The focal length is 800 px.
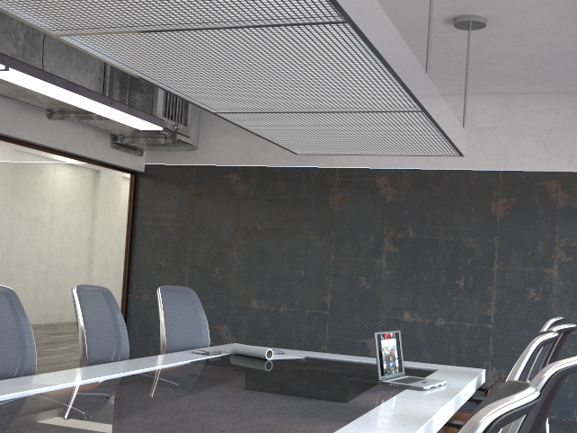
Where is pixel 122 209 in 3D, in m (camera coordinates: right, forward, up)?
(-2.02, 9.71, 0.08)

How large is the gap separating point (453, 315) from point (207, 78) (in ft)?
16.8

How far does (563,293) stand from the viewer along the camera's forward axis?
815 cm

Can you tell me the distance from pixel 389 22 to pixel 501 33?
3.20m

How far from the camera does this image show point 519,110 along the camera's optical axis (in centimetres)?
845

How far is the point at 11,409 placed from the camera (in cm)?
298

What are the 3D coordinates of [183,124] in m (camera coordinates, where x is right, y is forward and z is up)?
(-1.06, 8.11, 0.93)

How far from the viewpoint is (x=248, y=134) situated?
9.49 meters

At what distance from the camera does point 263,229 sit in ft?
30.6

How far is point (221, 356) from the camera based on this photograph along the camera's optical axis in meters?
5.20

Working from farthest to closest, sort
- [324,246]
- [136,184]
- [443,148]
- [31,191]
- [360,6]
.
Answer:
[136,184] → [324,246] → [31,191] → [443,148] → [360,6]

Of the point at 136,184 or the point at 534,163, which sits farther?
the point at 136,184

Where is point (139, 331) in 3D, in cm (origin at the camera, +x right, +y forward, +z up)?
(-183, 975, -141)

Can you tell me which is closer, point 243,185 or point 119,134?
point 119,134

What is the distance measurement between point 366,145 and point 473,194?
9.38 feet

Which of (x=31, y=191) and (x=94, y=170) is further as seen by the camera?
(x=94, y=170)

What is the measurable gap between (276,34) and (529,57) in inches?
173

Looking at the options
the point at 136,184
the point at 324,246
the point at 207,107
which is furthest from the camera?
the point at 136,184

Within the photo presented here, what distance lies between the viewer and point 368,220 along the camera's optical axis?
8.90m

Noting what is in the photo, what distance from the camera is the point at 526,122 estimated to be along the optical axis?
8.43m

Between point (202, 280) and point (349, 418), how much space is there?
21.0 ft

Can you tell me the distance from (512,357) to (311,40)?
227 inches

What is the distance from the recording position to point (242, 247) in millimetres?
9383
